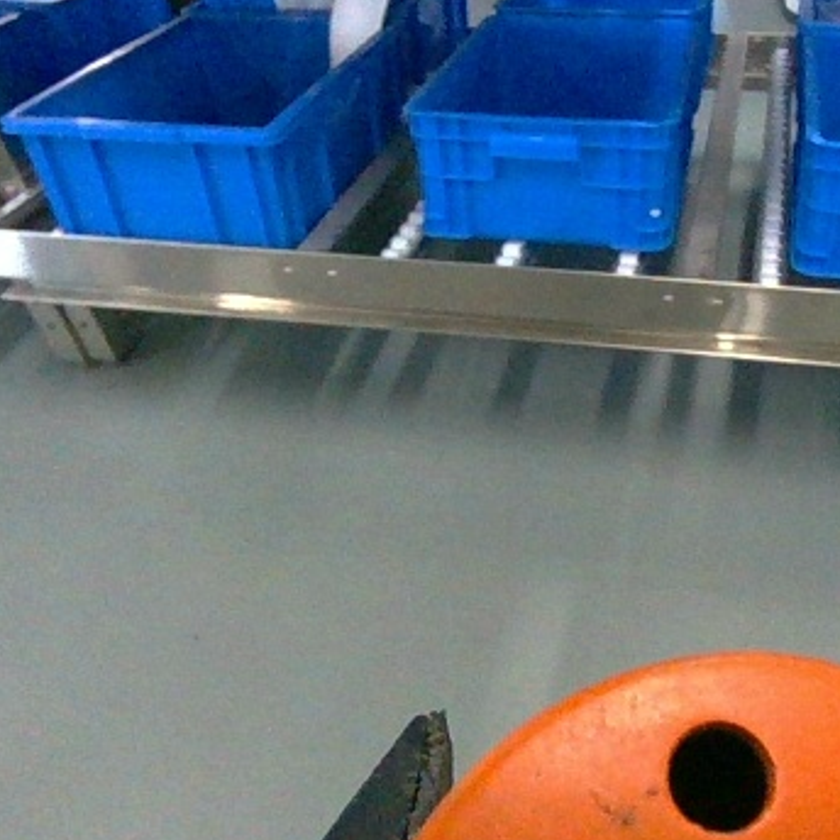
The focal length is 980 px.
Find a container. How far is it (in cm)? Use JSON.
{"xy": [257, 157], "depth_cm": 114.3}
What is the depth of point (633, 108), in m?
1.540
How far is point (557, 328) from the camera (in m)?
1.191
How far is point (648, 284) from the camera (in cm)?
113.0
